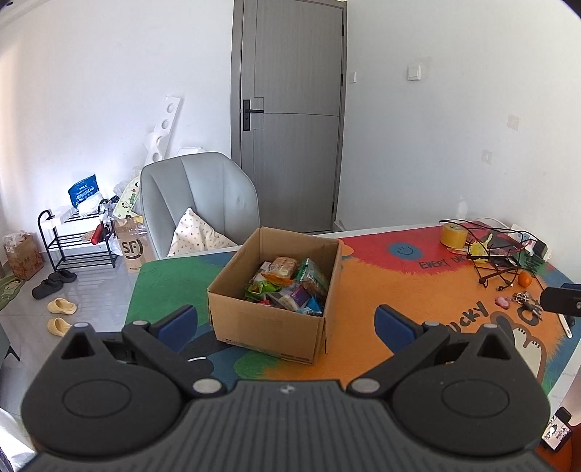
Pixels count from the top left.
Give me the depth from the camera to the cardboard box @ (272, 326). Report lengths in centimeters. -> 33.0 cm
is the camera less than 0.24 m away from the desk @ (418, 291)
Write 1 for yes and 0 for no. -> 0
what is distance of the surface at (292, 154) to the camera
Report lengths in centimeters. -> 202.1 cm
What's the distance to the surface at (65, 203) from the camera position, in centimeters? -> 162.4 cm
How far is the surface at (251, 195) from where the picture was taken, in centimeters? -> 105.4 cm
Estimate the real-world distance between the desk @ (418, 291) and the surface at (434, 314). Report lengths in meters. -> 0.075 m
